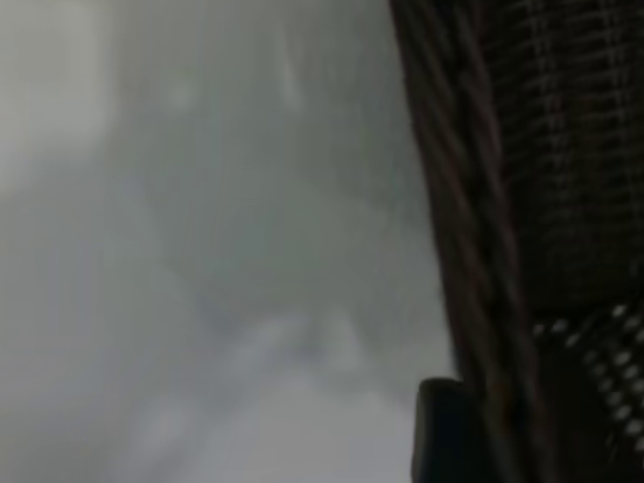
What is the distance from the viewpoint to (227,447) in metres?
0.277

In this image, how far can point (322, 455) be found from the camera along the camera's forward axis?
28.3cm

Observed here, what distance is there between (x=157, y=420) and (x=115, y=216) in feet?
0.221

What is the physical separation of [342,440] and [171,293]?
0.076 meters

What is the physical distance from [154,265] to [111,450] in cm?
6.1

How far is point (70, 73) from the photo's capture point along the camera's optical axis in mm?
247

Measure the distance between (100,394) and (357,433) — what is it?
8.5 cm

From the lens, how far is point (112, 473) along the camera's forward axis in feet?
0.892

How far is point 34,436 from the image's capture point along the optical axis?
0.869 ft

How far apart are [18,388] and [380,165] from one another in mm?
131

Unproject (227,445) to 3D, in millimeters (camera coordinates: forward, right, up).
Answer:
(277, -31, -66)

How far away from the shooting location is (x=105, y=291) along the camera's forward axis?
0.261 meters

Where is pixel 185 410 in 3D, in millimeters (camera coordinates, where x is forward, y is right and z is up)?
(273, -44, -54)

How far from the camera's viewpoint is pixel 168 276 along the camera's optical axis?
26.3 centimetres

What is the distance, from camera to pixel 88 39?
246 mm

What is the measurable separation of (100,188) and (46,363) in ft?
0.187

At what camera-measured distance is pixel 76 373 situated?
264mm

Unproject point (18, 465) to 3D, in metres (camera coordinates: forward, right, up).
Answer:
(0.266, -0.094, -0.070)
